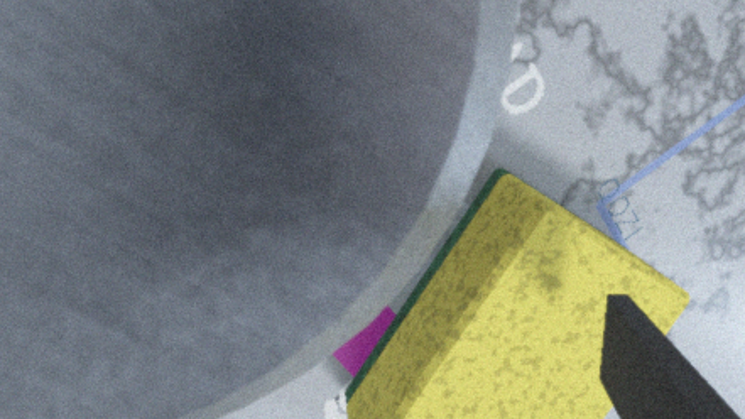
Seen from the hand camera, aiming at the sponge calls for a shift down.
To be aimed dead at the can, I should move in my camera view up.
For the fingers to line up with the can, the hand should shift 1.3 cm left.
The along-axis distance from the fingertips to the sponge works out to 1.6 cm.
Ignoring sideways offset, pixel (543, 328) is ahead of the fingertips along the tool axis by 1.8 cm.
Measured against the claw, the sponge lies right.
